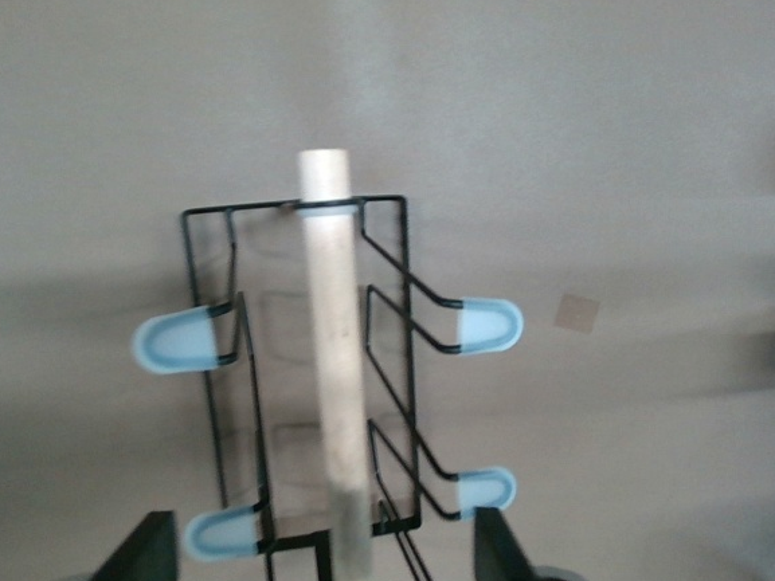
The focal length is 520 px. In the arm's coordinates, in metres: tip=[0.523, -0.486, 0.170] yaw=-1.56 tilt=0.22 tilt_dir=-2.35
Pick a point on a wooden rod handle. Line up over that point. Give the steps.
Wooden rod handle: pixel (332, 385)
Going straight down, the gripper lands at: (317, 459)
Gap right in the image ≈ 0.006 m
Gap up in the image ≈ 0.031 m
Image right, in the arm's axes = (cos(yaw), sin(yaw)) = (cos(-1.56), sin(-1.56)) = (0.011, -1.000)
Image up, in the arm's axes = (-sin(yaw), cos(yaw)) = (1.000, 0.011)
Move = gap right * image right + gap up * image up = 0.006 * (0.011, -1.000) + 0.031 * (1.000, 0.011) = (0.031, -0.006) m
Target = tip + move = (0.523, -0.486) + (0.031, -0.006) = (0.554, -0.492) m
Distance to move = sqrt(0.031^2 + (-0.006)^2) = 0.032 m
Lined up before the move (within 0.02 m)? 0.032 >= 0.02, so no
